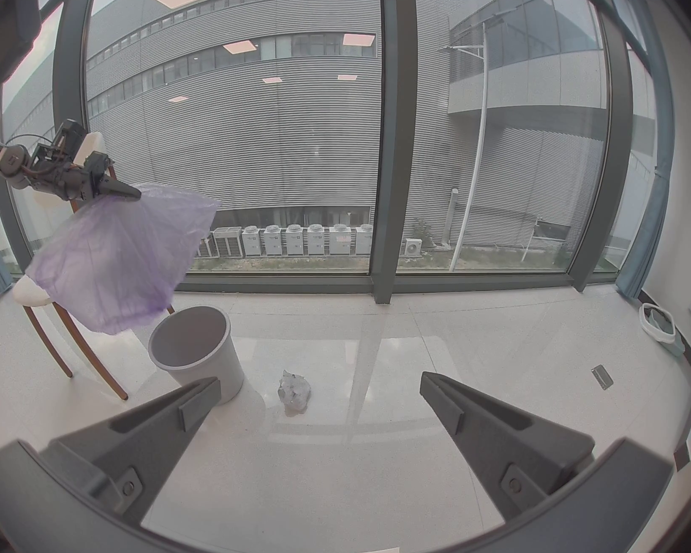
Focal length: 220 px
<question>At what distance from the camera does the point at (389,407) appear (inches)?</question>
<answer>Approximately 22.6 in.</answer>
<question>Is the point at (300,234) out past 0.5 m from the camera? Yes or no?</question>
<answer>Yes.</answer>
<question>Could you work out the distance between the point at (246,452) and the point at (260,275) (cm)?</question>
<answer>Approximately 75.0 cm.</answer>
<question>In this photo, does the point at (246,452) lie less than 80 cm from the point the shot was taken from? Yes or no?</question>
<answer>Yes.</answer>
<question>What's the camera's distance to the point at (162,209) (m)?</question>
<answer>Approximately 0.284 m.</answer>
